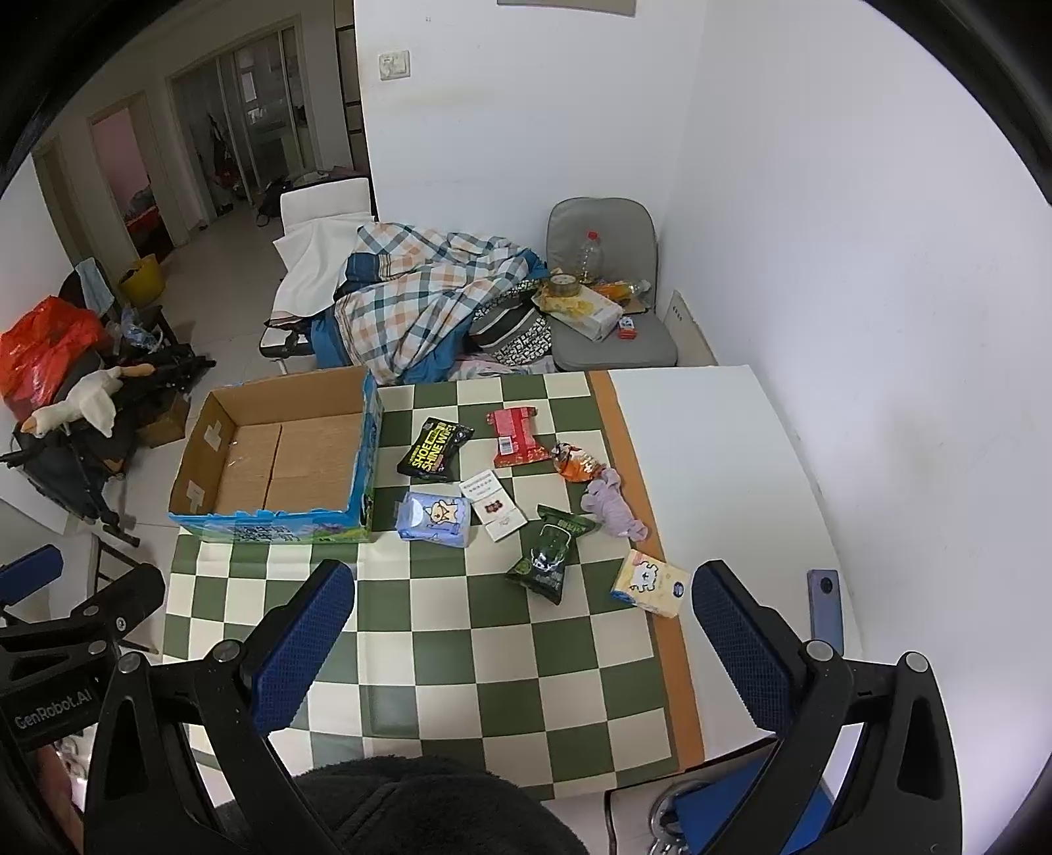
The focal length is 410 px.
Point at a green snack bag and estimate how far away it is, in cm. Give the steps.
Position in the image: (538, 571)
Endpoints: (532, 589), (568, 513)
Span in the image = sqrt((568 - 532)^2 + (589 - 513)^2) = 84 px
Actual span: about 11.2 cm
Distance from the camera = focal length * actual span / span in the image = 410 * 11.2 / 84 = 54.7 cm
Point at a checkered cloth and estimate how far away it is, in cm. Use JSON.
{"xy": [436, 277], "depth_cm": 112.4}
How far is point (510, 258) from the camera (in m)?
1.147
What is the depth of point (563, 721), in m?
0.418
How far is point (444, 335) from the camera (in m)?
1.125
